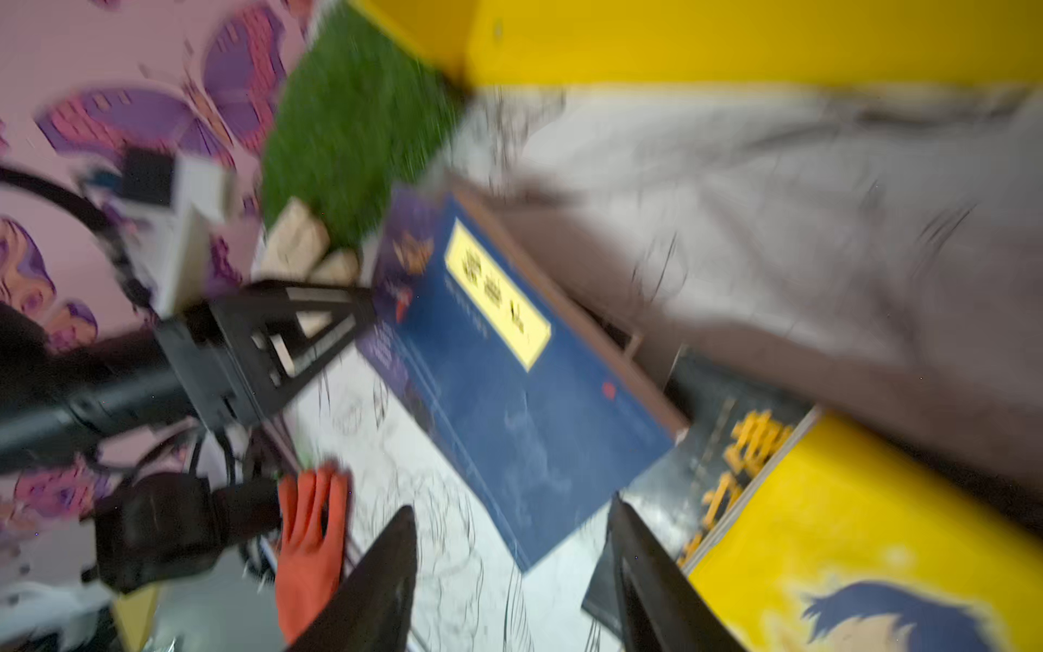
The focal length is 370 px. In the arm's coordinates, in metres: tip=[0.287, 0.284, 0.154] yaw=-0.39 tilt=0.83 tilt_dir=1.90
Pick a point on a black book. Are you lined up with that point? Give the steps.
Black book: at (717, 451)
Going straight down, the gripper lands at: (625, 453)
Error right in the picture ≈ 0.036 m
Error up in the picture ≈ 0.002 m
Picture right, in the arm's axes = (cos(yaw), sin(yaw)) = (cos(-0.39), sin(-0.39)) = (0.925, -0.380)
Picture up, in the arm's axes = (-sin(yaw), cos(yaw)) = (0.380, 0.925)
Move = error right * picture right + error up * picture up = 0.036 * (0.925, -0.380) + 0.002 * (0.380, 0.925) = (0.034, -0.012) m
Goal = tip + move = (0.287, 0.284) + (0.034, -0.012) = (0.321, 0.272) m
Distance to move = sqrt(0.034^2 + (-0.012)^2) = 0.036 m
Lined up (within 0.02 m)? 0.036 >= 0.02, so no
